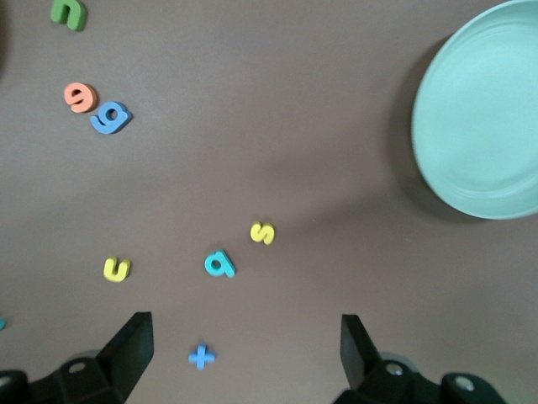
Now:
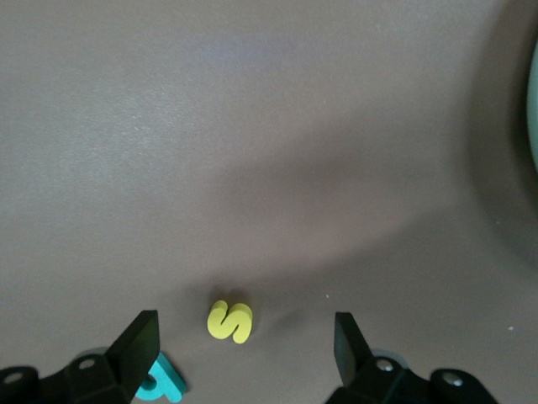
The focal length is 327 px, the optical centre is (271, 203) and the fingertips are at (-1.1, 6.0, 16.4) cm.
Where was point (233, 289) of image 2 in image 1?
[264, 215]
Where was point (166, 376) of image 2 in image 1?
[226, 261]
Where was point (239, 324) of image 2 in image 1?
[267, 233]
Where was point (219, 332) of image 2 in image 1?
[256, 237]
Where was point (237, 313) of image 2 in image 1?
[266, 227]
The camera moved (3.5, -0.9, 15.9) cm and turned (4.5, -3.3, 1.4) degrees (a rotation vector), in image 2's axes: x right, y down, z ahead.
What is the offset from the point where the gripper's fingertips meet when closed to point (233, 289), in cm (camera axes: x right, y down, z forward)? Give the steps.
Same point in image 1: (264, 215)
Lens distortion: small
With the camera's turn undone = (264, 215) rotated by (-4.5, 3.3, -1.4) degrees = (283, 241)
Shift in x = 283 - 233 = 50 px
Pixels from centre = 283 - 271 = 12 px
Depth = (focal length * move right - pixels from centre * move ahead) / shift = (327 * 3.5 - 12 * 15.9) / 50 = (1144.5 - 190.8) / 50 = 953.7 / 50 = 19.1 cm
Right of the camera = (x - centre x) * depth / focal length = (233 - 271) * 19.1 / 327 = -2.2 cm
Down from the camera = (y - centre y) * depth / focal length = (289 - 203) * 19.1 / 327 = 5.0 cm
From the fingertips = (right, down, depth) - fingertips = (-2.2, 5.0, 19.1) - (-1.1, 6.0, 16.4) = (-1.1, -1.0, 2.7) cm
Between the fingers? no
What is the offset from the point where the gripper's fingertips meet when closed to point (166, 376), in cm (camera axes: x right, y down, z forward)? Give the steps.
Same point in image 1: (226, 261)
Lens distortion: small
With the camera's turn undone = (226, 261) rotated by (-4.5, 3.3, -1.4) degrees = (246, 288)
Shift in y = 288 - 376 = -88 px
Pixels from centre = 288 - 203 = 85 px
Depth = (focal length * move down - pixels from centre * move ahead) / shift = (327 * (-0.9) - 85 * 15.9) / (-88) = (-294.3 - 1351.5) / (-88) = -1645.8 / (-88) = 18.7 cm
Right of the camera: about -6.1 cm
Down from the camera: about 10.1 cm
From the fingertips = (right, down, depth) - fingertips = (-6.1, 10.1, 18.7) - (-1.1, 6.0, 16.4) = (-5.0, 4.1, 2.3) cm
Between the fingers? no
